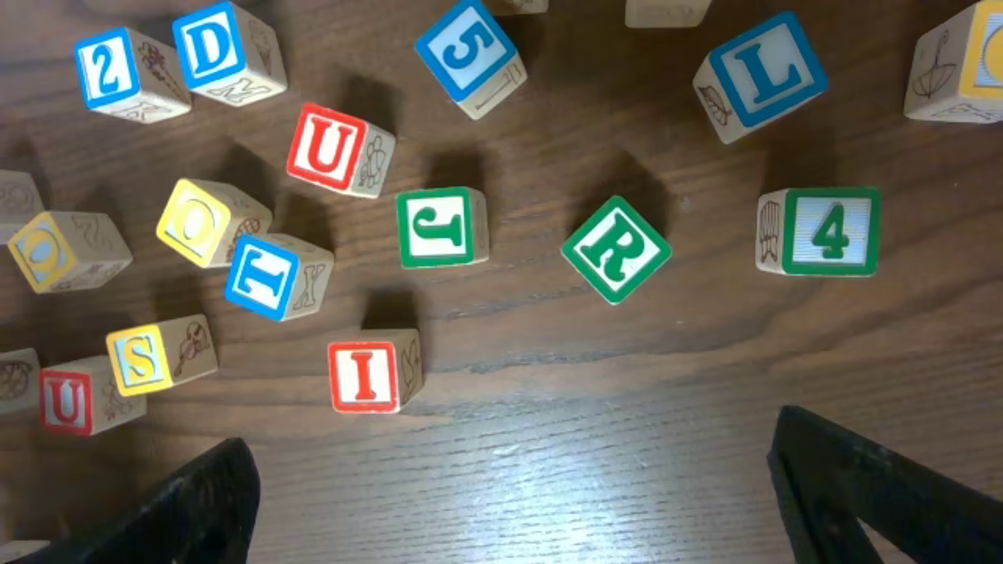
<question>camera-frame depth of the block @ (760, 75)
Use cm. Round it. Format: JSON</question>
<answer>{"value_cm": 17}</answer>
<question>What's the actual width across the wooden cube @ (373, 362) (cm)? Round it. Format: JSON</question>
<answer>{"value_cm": 4}</answer>
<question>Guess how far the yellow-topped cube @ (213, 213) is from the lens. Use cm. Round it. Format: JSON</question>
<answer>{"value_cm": 22}</answer>
